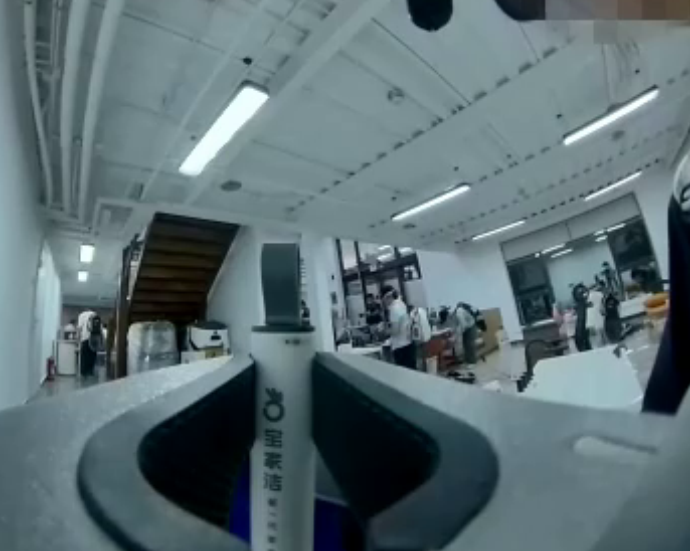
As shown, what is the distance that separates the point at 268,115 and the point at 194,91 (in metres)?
0.599

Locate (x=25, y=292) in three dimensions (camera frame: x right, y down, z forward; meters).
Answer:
(-3.186, 0.375, 2.140)

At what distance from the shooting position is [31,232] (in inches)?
80.87

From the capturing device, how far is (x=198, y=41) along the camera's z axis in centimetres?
136.0

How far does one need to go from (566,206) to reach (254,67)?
608.8 centimetres

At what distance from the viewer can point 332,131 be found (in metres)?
2.673

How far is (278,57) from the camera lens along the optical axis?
1662 millimetres

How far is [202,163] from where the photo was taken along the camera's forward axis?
7.057 ft

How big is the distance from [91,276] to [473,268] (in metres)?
6.782

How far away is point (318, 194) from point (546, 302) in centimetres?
458.1

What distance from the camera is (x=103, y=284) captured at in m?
3.956

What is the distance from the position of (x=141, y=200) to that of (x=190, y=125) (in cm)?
125.8

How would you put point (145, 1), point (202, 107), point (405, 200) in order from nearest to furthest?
1. point (145, 1)
2. point (202, 107)
3. point (405, 200)

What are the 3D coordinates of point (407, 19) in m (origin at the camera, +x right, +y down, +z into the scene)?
(0.476, -1.591, 1.532)

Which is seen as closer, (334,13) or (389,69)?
(334,13)

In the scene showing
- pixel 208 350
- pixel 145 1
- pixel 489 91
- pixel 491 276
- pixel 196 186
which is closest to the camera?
pixel 145 1

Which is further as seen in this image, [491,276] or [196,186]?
[491,276]

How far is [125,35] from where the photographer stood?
1.137 meters

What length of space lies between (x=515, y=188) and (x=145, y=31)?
5.519 m

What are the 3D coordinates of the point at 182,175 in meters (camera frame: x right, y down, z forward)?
(-1.751, -1.037, 2.853)

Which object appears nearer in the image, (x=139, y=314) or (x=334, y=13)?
(x=334, y=13)

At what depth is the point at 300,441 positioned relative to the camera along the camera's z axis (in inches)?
4.38

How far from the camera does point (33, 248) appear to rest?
88.49 inches
